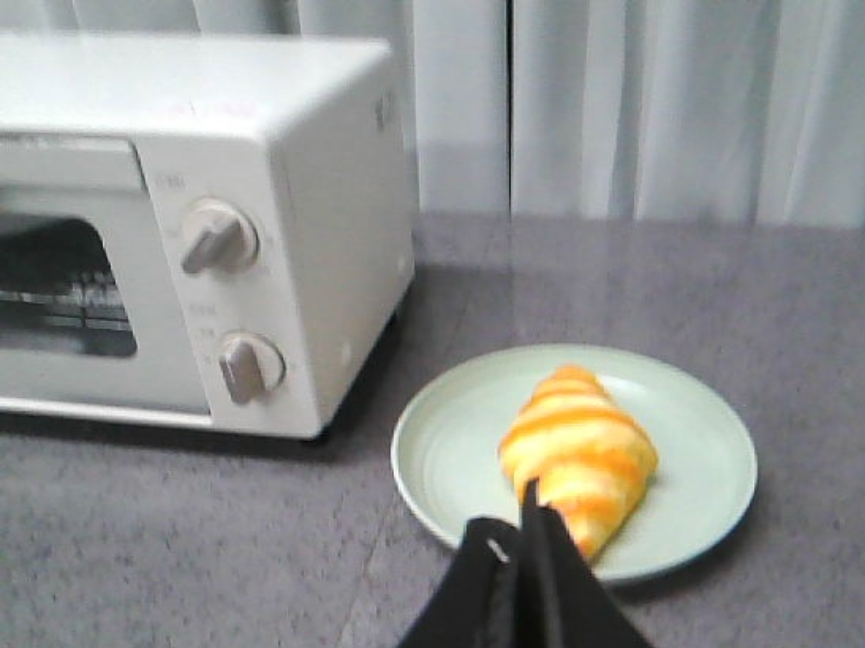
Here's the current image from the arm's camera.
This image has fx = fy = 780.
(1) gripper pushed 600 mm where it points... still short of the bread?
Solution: no
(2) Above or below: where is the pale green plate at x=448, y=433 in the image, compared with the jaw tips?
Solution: above
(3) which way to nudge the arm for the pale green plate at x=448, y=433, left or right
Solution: left
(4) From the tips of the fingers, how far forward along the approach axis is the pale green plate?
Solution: roughly 322 mm
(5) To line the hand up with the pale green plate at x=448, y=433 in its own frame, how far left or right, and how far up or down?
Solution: 37 mm left and 133 mm down
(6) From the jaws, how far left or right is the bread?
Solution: 31 mm right
